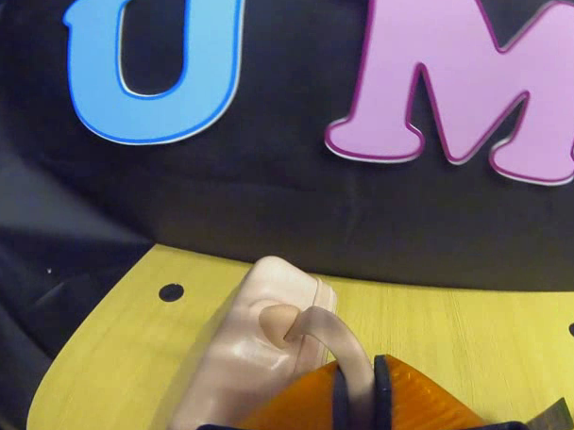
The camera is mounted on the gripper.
Seen from the camera, pixel 169,47 lies at a depth of 12in.
The Euclidean distance from pixel 403,252 to pixel 251,160 measures 12in.
Along the camera's viewing axis, pixel 423,337 is 18in out.
The camera sees pixel 403,252 at a depth of 19in.
Comparing pixel 424,267 with pixel 251,160, the nearer to the camera is pixel 251,160.
The segment joining pixel 423,337 and pixel 169,47 has a length of 25in.
In this image, the depth of pixel 144,35 is roughly 12in.
As far as I can tell, pixel 296,420 is 3in from the camera.
